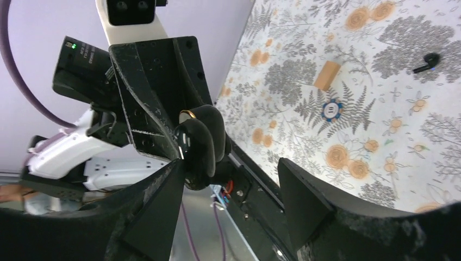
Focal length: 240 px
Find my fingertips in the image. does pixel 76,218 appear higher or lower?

lower

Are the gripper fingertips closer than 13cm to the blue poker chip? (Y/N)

N

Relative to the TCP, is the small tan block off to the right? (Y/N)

Y

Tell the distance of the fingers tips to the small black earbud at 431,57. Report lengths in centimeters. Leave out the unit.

31.0

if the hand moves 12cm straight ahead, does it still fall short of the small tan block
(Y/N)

Y

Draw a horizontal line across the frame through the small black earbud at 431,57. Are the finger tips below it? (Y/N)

Y

